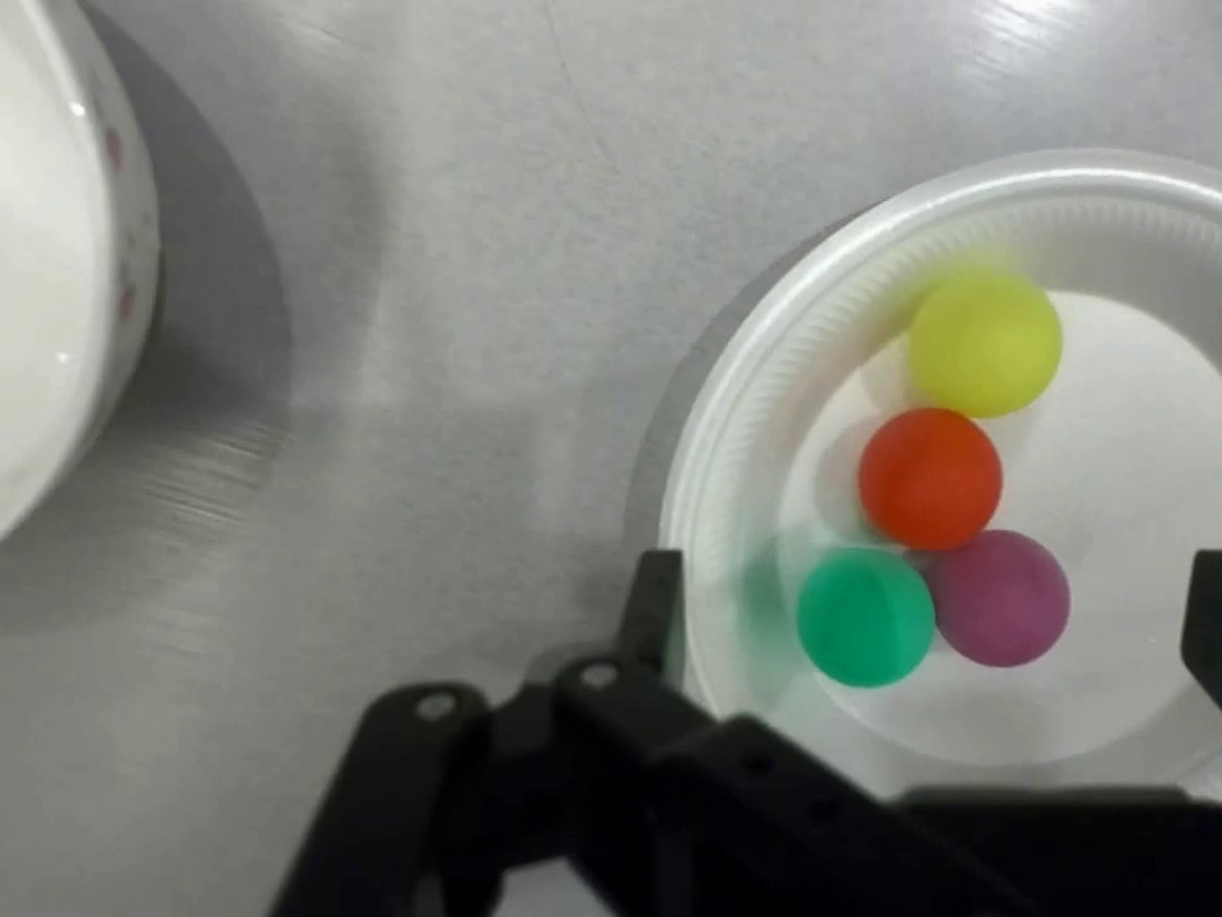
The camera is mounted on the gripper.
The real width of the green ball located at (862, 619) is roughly 1.5 in.
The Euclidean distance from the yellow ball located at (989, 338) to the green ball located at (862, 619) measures 3.3 in.
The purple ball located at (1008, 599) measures 1.5 in across.
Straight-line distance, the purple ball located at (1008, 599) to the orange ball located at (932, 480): 1.6 in.
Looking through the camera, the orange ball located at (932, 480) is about 9.9 in away.
